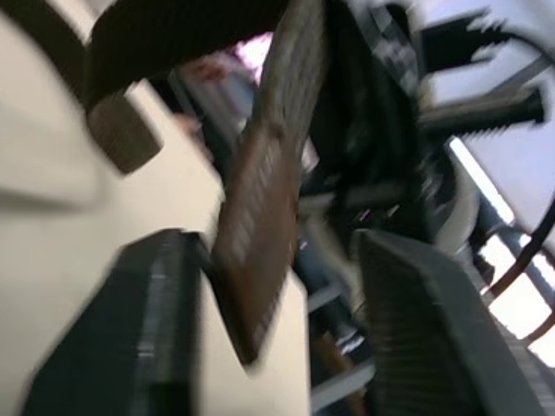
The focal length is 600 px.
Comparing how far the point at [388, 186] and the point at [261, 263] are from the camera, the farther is the point at [388, 186].
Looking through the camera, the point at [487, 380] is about 6 cm away.
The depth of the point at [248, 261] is 9 cm.
